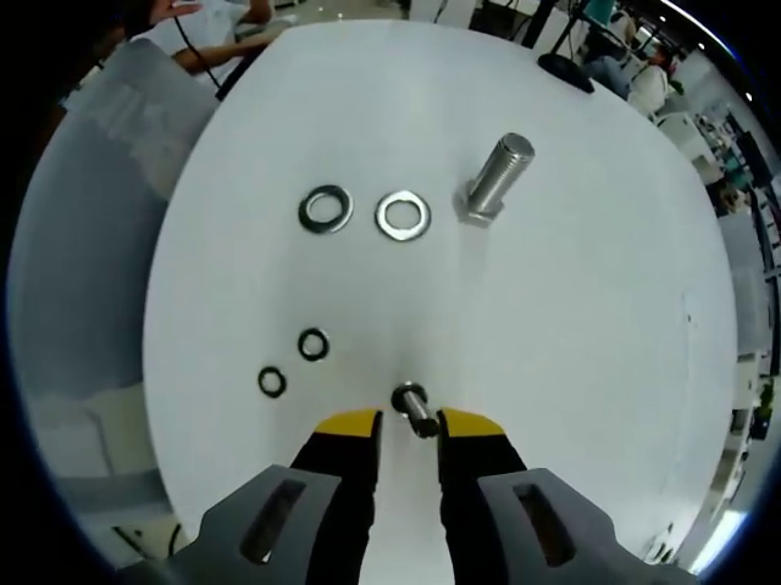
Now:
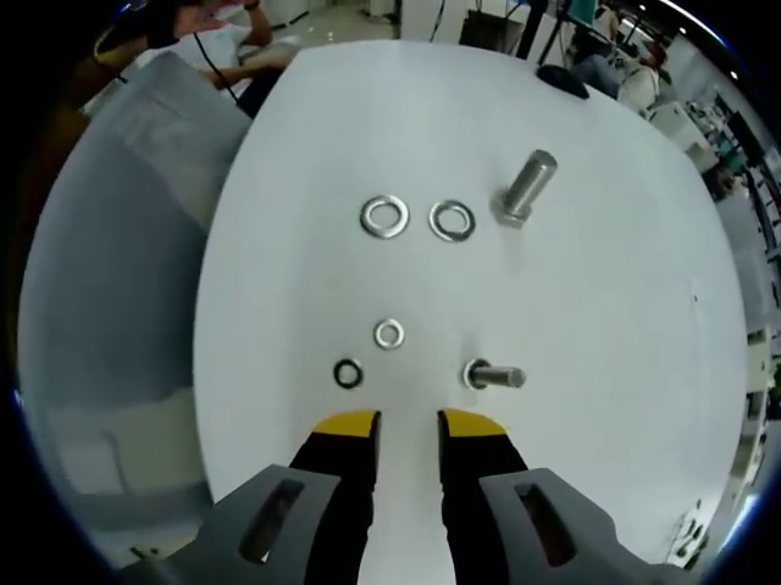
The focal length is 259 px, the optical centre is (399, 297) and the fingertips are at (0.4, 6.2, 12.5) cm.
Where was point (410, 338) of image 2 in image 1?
[338, 348]
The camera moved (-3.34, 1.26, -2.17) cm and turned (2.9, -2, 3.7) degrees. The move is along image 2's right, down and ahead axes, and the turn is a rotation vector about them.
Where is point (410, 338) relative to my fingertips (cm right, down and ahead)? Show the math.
Same point in image 1: (338, 348)
Lens distortion: small
Corrected for the turn = (338, 348) rotated by (-2.9, 2, -3.7) degrees = (351, 365)
Shift in x = 351 - 410 = -59 px
Pixels from centre = 351 - 399 = -48 px
Depth = (focal length * move right - pixels from centre * move ahead) / shift = (259 * (-3.34) - (-48) * (-2.17)) / (-59) = (-865.06 - 104.16) / (-59) = -969.22 / (-59) = 16.4 cm
Right of the camera = (x - centre x) * depth / focal length = (410 - 399) * 16.4 / 259 = 0.7 cm
Down from the camera = (y - centre y) * depth / focal length = (338 - 297) * 16.4 / 259 = 2.6 cm
Offset = (right, down, depth) - fingertips = (0.7, 2.6, 16.4) - (0.4, 6.2, 12.5) = (0.3, -3.6, 3.9) cm
Is that point where the fingertips would close? no
